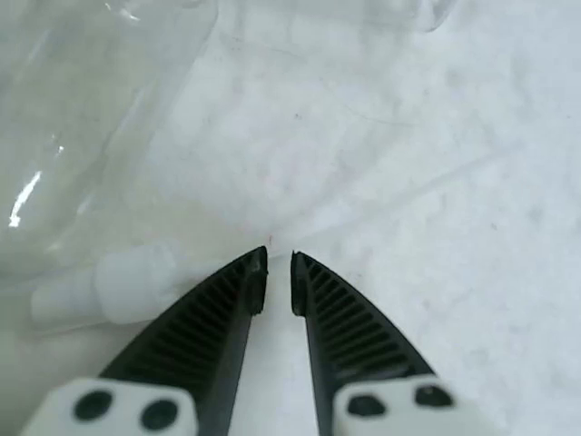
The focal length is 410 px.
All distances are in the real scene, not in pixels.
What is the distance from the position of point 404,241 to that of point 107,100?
115 millimetres

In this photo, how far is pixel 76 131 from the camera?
142mm

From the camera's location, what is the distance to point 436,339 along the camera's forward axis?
0.145 metres

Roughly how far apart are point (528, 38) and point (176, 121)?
0.133 metres

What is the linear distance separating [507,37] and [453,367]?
0.400ft

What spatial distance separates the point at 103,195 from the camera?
0.464 ft

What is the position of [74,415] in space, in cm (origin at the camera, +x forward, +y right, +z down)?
(7.1, -3.9, 3.4)

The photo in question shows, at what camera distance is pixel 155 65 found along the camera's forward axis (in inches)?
5.71

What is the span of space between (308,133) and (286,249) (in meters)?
0.042

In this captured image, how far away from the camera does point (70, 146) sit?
142mm

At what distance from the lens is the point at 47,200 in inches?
5.52

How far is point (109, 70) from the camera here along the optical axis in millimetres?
144

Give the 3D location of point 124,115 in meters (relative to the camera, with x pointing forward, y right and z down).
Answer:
(0.143, -0.061, -0.036)

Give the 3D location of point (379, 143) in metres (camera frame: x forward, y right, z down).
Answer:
(0.147, 0.029, -0.027)

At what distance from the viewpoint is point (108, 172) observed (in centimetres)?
14.2

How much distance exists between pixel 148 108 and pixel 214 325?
84 millimetres

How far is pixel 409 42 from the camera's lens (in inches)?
5.89

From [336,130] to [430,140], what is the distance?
0.113 ft
